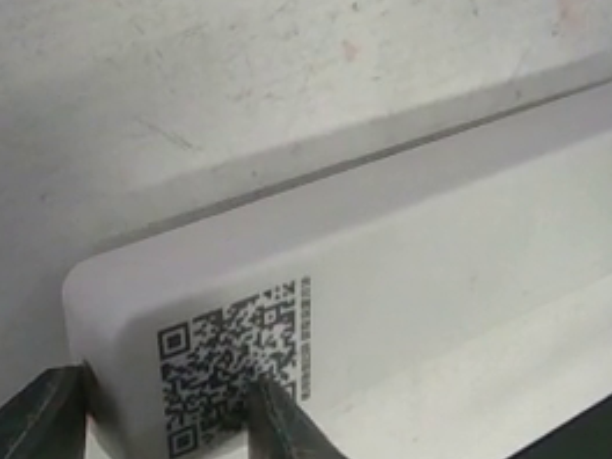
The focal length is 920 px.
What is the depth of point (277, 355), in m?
0.150
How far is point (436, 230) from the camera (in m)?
0.156
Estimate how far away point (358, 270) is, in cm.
15.1
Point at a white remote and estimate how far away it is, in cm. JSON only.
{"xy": [346, 279], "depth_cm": 15.0}
